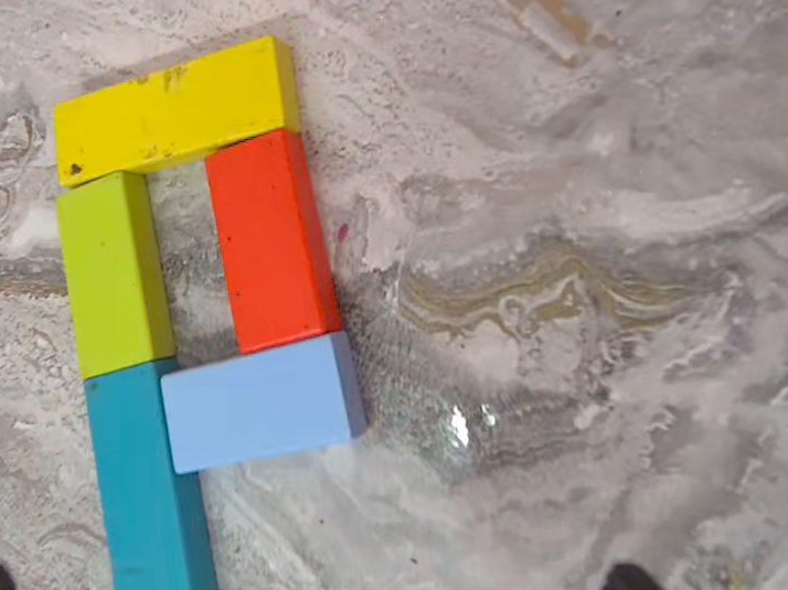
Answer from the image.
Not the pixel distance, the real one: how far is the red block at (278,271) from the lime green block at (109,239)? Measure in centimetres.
They're about 6.4 cm apart.
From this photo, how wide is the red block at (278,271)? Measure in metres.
Roughly 0.031 m.
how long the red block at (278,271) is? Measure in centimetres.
My estimate is 5.9 cm.
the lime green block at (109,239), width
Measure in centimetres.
Approximately 3.3 cm.
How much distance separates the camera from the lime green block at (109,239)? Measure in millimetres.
The depth is 251 mm.
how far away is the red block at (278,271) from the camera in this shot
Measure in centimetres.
22.4 cm or so.
